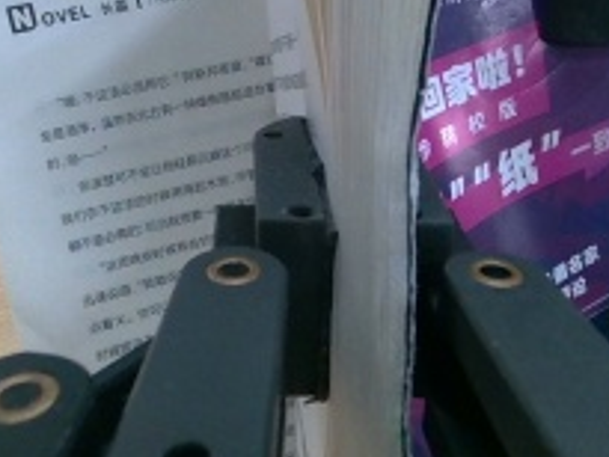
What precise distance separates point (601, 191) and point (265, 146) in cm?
10.9

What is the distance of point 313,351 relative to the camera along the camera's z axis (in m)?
0.088

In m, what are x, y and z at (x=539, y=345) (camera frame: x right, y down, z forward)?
(0.022, 0.011, 0.063)

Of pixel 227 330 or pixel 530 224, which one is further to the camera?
pixel 530 224

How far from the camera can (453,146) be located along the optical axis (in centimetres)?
15.4

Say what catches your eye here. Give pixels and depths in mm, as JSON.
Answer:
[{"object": "book", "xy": [369, 51], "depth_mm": 77}]

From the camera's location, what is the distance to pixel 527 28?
0.509ft

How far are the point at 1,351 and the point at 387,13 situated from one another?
0.221 m

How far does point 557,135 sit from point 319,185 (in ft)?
0.311

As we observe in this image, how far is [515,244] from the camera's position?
16.5 centimetres

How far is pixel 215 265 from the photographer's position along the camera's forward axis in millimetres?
78

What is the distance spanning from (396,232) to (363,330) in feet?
0.043

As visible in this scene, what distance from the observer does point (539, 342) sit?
63 millimetres

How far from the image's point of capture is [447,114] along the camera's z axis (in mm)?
151

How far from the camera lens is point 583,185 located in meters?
0.170

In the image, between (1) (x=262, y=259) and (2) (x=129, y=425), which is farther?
(1) (x=262, y=259)

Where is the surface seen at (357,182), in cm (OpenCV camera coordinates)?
(0.7, -0.6, 8.2)

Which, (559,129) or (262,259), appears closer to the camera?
(262,259)
